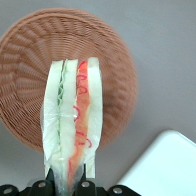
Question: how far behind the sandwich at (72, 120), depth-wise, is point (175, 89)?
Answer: 278 millimeters

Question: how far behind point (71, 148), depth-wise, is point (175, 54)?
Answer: 271 millimeters

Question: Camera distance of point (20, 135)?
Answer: 397 millimeters

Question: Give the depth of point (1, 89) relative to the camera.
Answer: 388 millimeters

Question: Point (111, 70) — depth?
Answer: 401 millimeters

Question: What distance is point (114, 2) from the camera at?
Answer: 387 millimeters

